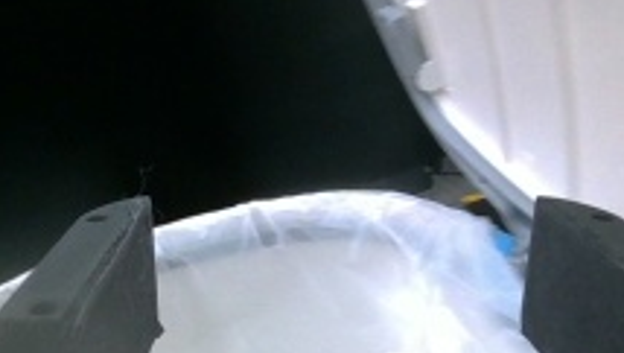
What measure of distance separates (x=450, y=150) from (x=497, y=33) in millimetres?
65

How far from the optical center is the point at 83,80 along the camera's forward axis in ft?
3.197

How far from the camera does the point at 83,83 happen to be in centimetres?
97.7

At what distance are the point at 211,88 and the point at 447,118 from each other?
833 millimetres

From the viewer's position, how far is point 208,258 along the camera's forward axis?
0.251 meters

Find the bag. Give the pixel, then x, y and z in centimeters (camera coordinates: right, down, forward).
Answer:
(354, 275), at (1.7, 4.2, 26.6)

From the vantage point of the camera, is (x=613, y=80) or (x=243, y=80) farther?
(x=243, y=80)

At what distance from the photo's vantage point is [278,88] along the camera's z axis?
1.056 metres

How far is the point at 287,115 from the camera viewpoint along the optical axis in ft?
3.527

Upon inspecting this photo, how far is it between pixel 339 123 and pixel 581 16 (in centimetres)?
92.8

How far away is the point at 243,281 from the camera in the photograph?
26.2cm

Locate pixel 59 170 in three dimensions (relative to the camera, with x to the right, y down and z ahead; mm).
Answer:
(-416, -9, 1026)

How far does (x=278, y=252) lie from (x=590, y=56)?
0.146m

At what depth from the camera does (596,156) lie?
6.71 inches

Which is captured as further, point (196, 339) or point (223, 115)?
point (223, 115)

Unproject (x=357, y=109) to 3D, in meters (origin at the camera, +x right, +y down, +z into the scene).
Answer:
(0.074, -0.111, 1.070)

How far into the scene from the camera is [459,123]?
9.19 inches

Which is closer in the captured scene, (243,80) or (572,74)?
(572,74)
